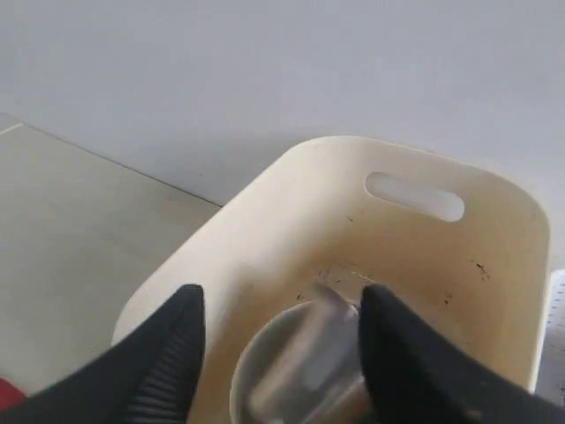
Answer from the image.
Q1. Does the spot at 75,274 sit beyond the 95 cm mark from the camera? True or false?
A1. false

Q2. How far from the camera would you say the spot at 392,279 is (cm)?
A2. 38.9 cm

Q3. Compute the depth of the spot at 29,132 in camera coordinates. Measure in cm.
A3. 61.9 cm

Q4. Next, the distance between the spot at 117,117 and the spot at 29,132. Measure in cm.
A4. 20.0 cm

